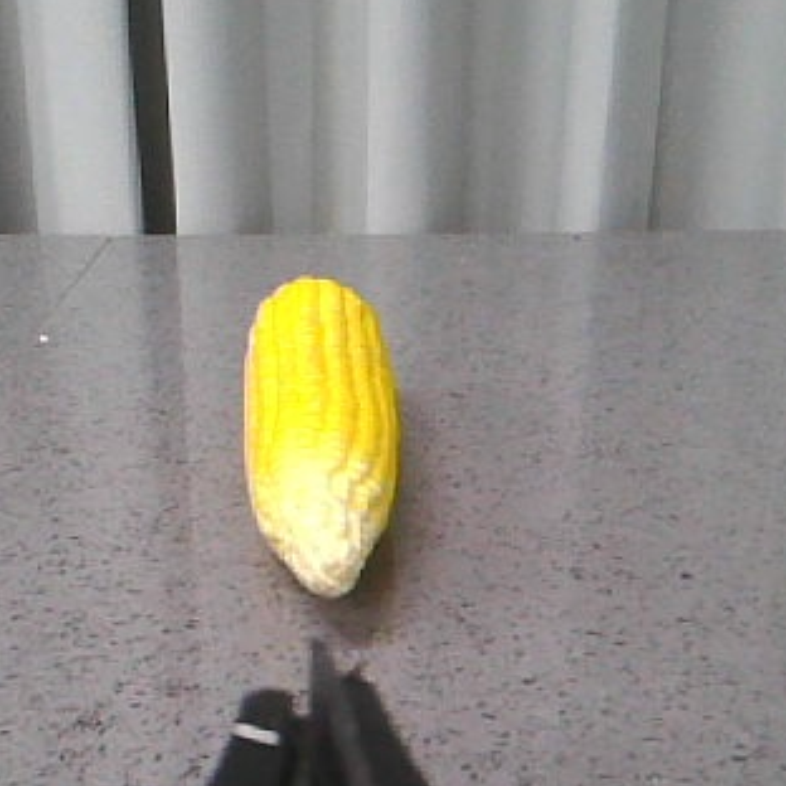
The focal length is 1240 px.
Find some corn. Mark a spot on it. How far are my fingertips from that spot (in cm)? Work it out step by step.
Where the fingertips would meet: at (323, 779), depth ≈ 11.7 cm
Corn: at (318, 379), depth ≈ 36.1 cm
Ahead = object depth - fingertip depth = 36.1 - 11.7 = 24.4 cm
Right of the fingertips ≈ 0.5 cm
Down from the fingertips ≈ -4.9 cm
Straight-line distance = √(ahead² + right² + down²) = √(24.4² + 0.5² + (-4.9)²) = 24.9 cm
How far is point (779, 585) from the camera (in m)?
0.337
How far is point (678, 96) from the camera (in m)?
0.713
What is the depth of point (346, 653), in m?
0.310
